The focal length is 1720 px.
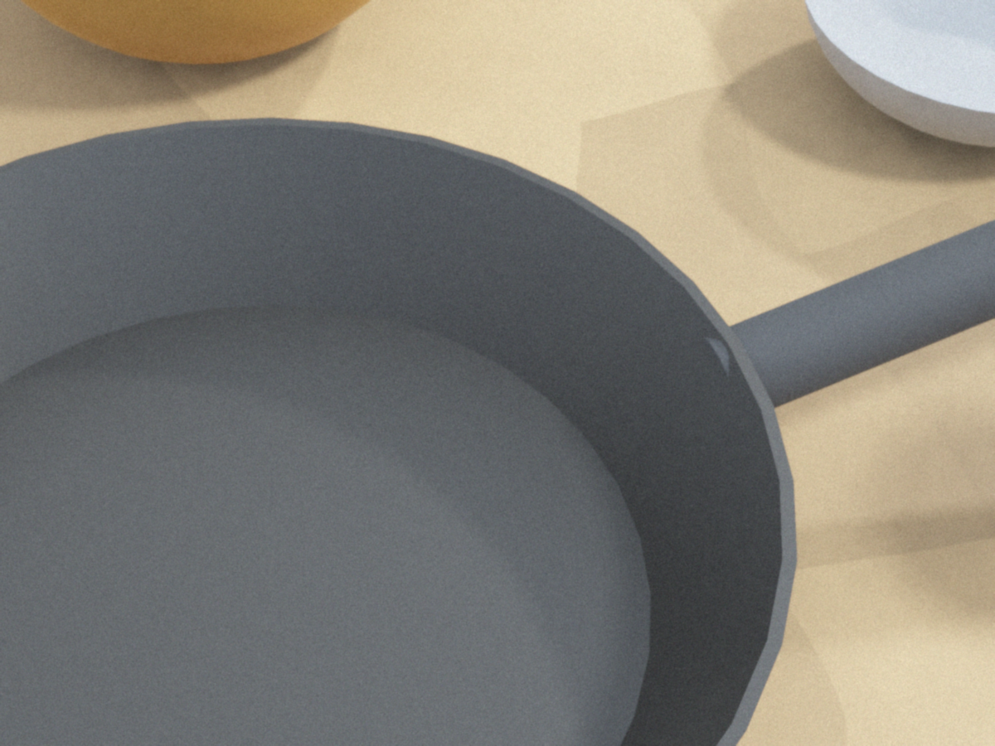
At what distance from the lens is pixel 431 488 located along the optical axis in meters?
0.411

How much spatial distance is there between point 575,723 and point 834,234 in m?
0.177

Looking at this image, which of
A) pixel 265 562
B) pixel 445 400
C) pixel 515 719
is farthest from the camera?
pixel 445 400

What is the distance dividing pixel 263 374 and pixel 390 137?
68mm

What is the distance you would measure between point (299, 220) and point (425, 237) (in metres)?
0.034

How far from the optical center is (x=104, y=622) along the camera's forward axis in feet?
1.258

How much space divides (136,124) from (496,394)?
0.154m

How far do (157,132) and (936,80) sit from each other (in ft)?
0.778

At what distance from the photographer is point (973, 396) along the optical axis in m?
0.438

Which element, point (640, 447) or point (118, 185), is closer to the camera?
point (640, 447)

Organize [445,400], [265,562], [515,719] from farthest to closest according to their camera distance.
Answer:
[445,400]
[265,562]
[515,719]

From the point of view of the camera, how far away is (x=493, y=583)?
0.392 meters

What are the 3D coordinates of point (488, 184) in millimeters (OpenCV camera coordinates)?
(-2, -47, 431)

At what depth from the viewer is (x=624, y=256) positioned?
1.353 feet

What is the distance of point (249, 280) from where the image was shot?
0.450 m

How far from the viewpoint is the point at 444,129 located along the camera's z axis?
50.9cm

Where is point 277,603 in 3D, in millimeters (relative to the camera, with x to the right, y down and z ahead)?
(-50, 52, 387)

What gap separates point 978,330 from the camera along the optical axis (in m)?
0.454

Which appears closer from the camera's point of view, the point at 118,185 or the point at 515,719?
the point at 515,719

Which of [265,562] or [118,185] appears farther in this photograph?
[118,185]

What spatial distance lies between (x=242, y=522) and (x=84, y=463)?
0.044 metres

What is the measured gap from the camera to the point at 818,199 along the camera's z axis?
1.606 ft

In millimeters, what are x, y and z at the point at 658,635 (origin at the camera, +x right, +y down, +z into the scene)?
(36, 58, 379)
